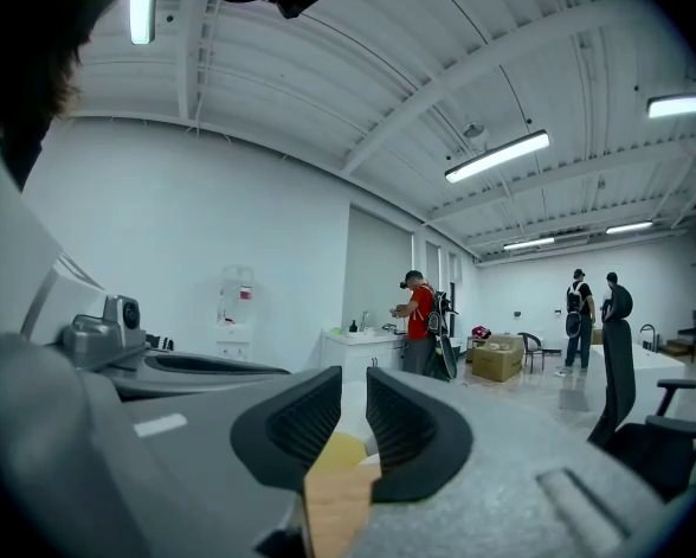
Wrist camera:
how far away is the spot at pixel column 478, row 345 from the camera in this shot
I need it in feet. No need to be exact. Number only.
9

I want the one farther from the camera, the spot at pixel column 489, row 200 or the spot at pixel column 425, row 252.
spot at pixel column 425, row 252

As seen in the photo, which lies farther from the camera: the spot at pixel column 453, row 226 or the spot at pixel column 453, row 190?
spot at pixel column 453, row 226

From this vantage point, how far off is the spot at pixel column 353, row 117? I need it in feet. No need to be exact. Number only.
5

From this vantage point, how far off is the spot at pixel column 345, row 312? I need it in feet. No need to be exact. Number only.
7

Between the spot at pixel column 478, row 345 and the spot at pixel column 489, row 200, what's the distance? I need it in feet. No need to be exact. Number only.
9

